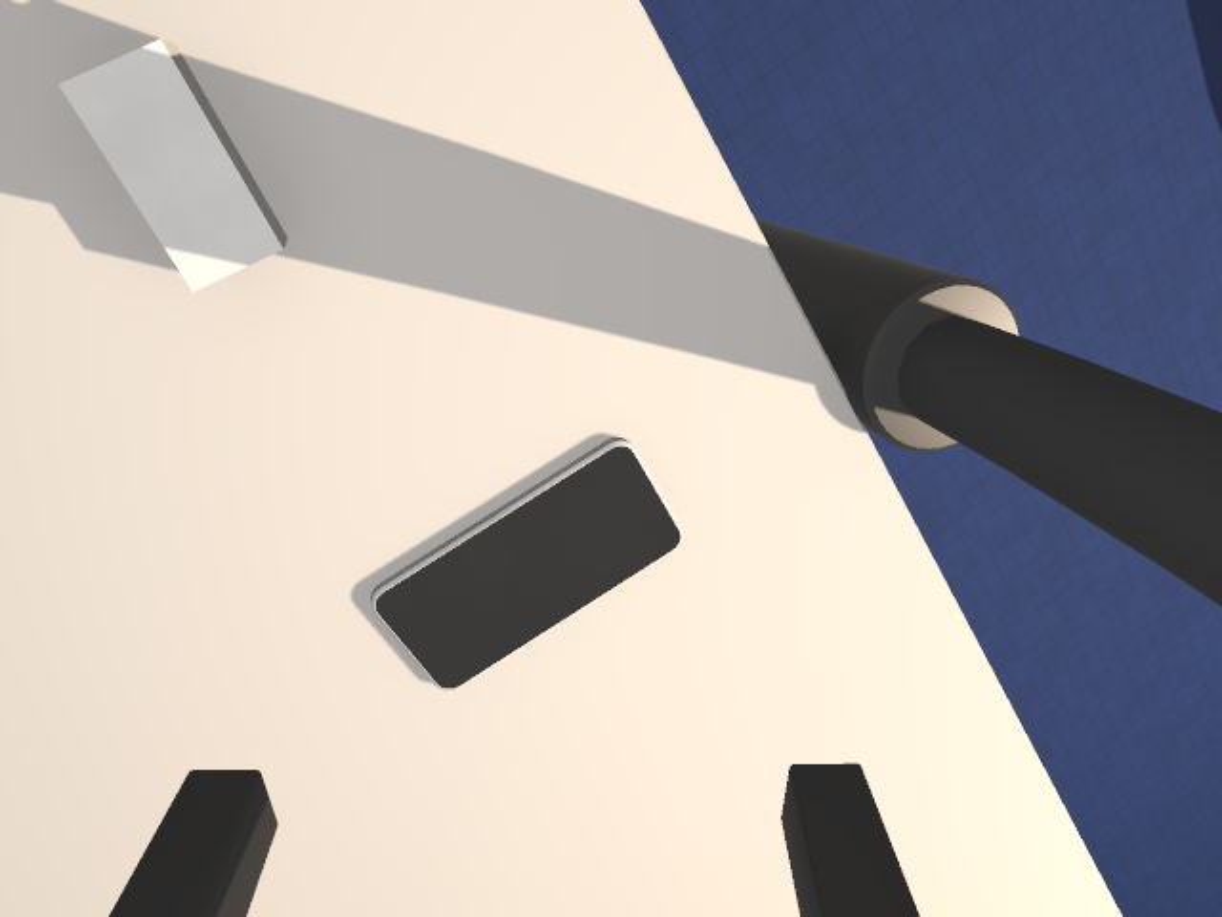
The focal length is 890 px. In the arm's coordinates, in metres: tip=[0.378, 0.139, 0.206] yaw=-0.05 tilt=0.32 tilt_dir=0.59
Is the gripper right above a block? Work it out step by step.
Block: pixel (176, 163)
Spot straight below the gripper: (398, 309)
Offset right in the image ≈ -0.071 m
Offset up in the image ≈ 0.063 m
Image right, in the arm's axes = (cos(yaw), sin(yaw)) = (cos(-0.05), sin(-0.05)) = (0.999, -0.050)
Image up, in the arm's axes = (-sin(yaw), cos(yaw)) = (0.050, 0.999)
Move = offset right × image right + offset up × image up = -0.071 × (0.999, -0.050) + 0.063 × (0.050, 0.999) = (-0.068, 0.066) m
New position = tip + move = (0.378, 0.139) + (-0.068, 0.066) = (0.310, 0.205) m
Distance to move = √((-0.068)² + 0.066²) = 0.095 m
Lined up (within 0.02 m)? 0.095 ≥ 0.02, so no
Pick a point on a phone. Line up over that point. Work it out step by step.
Phone: pixel (529, 564)
Spot straight below the gripper: (398, 309)
Offset right in the image ≈ 0.050 m
Offset up in the image ≈ -0.127 m
Image right, in the arm's axes = (cos(yaw), sin(yaw)) = (cos(-0.05), sin(-0.05)) = (0.999, -0.050)
Image up, in the arm's axes = (-sin(yaw), cos(yaw)) = (0.050, 0.999)
Move = offset right × image right + offset up × image up = 0.050 × (0.999, -0.050) + (-0.127) × (0.050, 0.999) = (0.044, -0.129) m
New position = tip + move = (0.378, 0.139) + (0.044, -0.129) = (0.422, 0.010) m
Distance to move = √(0.044² + (-0.129)²) = 0.136 m
Lined up already (within 0.02 m)? 0.136 ≥ 0.02, so no
